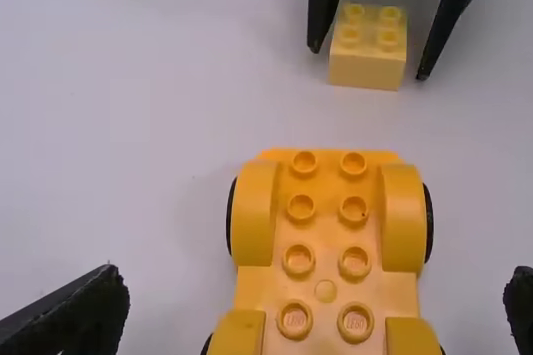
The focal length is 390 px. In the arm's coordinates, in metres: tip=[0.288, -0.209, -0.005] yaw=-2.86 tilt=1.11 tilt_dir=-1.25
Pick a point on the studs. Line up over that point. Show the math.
Studs: at (298, 260)
Going straight down, the gripper lands at: (316, 304)
Offset right in the image: about -0.005 m
Offset up in the image: about 0.013 m
Image right, in the arm's axes = (cos(yaw), sin(yaw)) = (cos(-2.86), sin(-2.86)) = (-0.961, -0.278)
Image up, in the arm's axes = (-sin(yaw), cos(yaw)) = (0.278, -0.961)
Move = offset right * image right + offset up * image up = -0.005 * (-0.961, -0.278) + 0.013 * (0.278, -0.961) = (0.008, -0.011) m
Target = tip + move = (0.288, -0.209) + (0.008, -0.011) = (0.296, -0.220) m
Distance to move = sqrt(0.008^2 + (-0.011)^2) = 0.014 m
Lined up before the move (within 0.02 m)? 0.014 < 0.02, so yes
